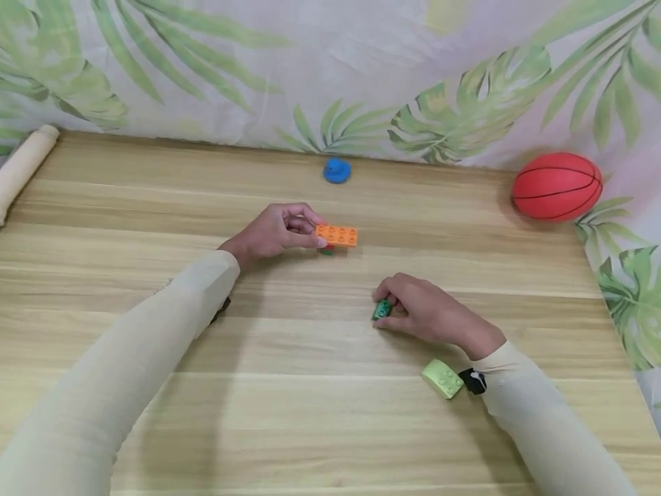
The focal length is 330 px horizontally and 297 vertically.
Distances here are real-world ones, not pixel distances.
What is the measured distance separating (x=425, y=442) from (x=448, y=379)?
3.47 inches

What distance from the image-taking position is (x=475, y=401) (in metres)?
0.449

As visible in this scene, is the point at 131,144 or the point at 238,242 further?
the point at 131,144

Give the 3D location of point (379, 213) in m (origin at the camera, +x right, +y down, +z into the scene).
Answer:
(0.087, -0.068, 0.590)

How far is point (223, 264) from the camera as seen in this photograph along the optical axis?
1.284 ft

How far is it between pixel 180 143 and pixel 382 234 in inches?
16.39

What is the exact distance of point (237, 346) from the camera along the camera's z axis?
1.465 feet

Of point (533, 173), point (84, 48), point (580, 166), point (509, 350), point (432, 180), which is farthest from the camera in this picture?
point (432, 180)

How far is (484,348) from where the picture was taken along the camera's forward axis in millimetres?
364

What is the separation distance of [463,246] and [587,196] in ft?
0.677

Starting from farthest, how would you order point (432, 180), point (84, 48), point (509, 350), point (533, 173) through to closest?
point (432, 180) → point (533, 173) → point (84, 48) → point (509, 350)

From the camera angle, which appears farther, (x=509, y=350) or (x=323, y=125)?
(x=323, y=125)

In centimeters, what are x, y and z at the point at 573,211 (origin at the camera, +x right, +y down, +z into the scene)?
(40.6, -6.8, 54.9)

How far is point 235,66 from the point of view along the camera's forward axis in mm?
453

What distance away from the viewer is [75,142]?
1.969 ft

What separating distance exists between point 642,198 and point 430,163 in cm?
34.1

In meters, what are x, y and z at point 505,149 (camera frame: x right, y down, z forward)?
(0.332, -0.209, 0.628)

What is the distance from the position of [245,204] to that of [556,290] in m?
0.543

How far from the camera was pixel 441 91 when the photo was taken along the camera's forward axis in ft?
1.560

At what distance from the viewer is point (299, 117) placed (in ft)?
1.774

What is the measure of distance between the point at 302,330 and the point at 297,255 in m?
0.133

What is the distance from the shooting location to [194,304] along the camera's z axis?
1.128 feet

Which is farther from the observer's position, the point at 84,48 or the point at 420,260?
the point at 420,260
